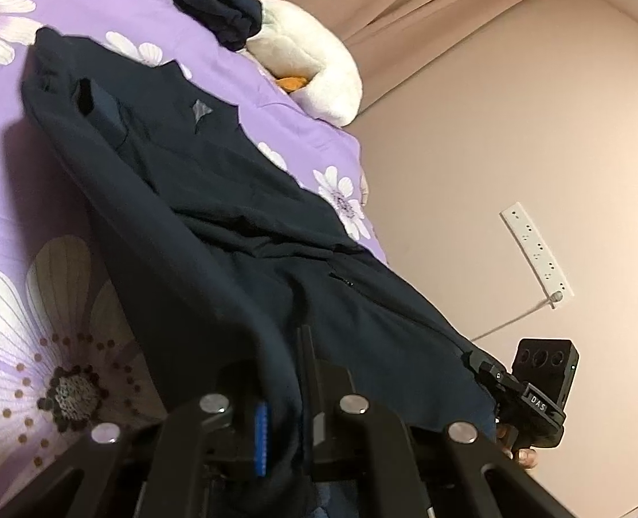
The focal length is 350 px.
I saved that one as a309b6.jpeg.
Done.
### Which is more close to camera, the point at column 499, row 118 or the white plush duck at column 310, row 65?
The white plush duck at column 310, row 65.

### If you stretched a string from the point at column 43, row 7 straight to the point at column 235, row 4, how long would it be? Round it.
Approximately 43 cm.

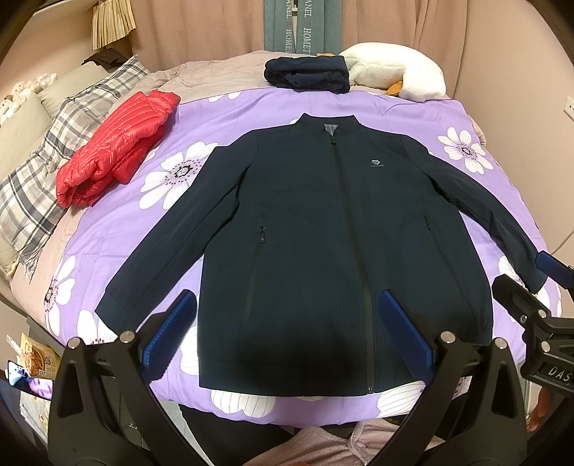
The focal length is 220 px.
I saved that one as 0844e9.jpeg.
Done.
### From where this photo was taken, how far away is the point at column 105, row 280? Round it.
Somewhere near 34 cm.

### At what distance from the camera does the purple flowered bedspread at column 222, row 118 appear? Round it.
I'd say 66 cm.

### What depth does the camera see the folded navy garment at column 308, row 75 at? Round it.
The depth is 62 cm.

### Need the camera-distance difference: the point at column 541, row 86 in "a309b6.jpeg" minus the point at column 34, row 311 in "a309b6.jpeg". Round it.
The point at column 541, row 86 in "a309b6.jpeg" is farther by 107 cm.

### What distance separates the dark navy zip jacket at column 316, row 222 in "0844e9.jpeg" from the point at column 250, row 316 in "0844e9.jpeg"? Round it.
~20 cm

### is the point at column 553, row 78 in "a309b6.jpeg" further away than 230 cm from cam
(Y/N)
N

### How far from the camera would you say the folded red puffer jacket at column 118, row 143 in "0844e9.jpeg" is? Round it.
Estimated at 48 cm.

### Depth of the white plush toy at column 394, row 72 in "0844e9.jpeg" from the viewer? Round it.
Its depth is about 62 cm.

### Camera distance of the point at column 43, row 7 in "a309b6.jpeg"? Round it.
Somewhere near 29 cm.

